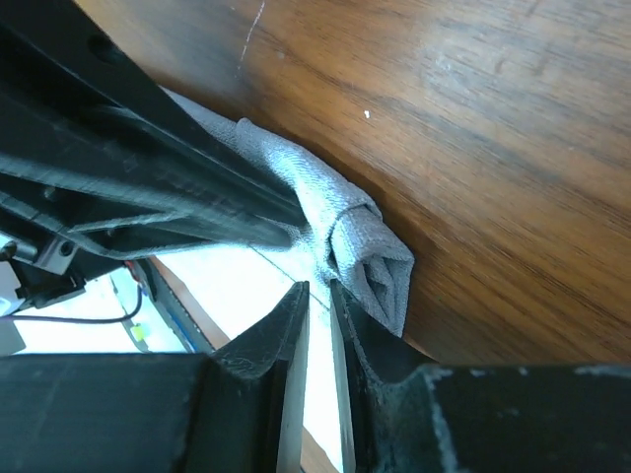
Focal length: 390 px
The distance from the camera to the spot at (439, 141) is 9.6 centimeters.
From the viewpoint of this photo, the spot at (267, 264) is 18.9 centimeters away.
In camera coordinates, the spot at (71, 218) has a depth of 13.8 centimeters.
